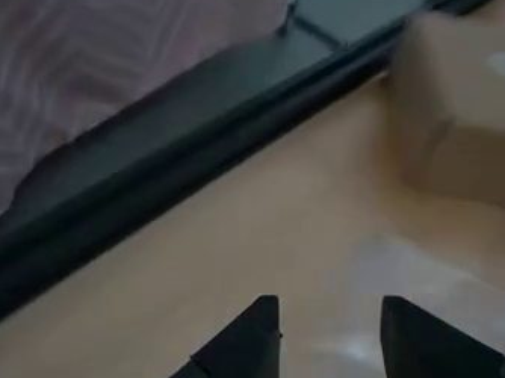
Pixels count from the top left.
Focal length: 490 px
(1) Is the statement 'the black frame rail near [179, 161] is to the left of the gripper, as the camera sees it' false or true?
Solution: true
(2) If something struck the cardboard box near [502, 124] on its right as seen in the photo, would the cardboard box near [502, 124] move toward the edge or the middle of the frame?
Solution: the middle
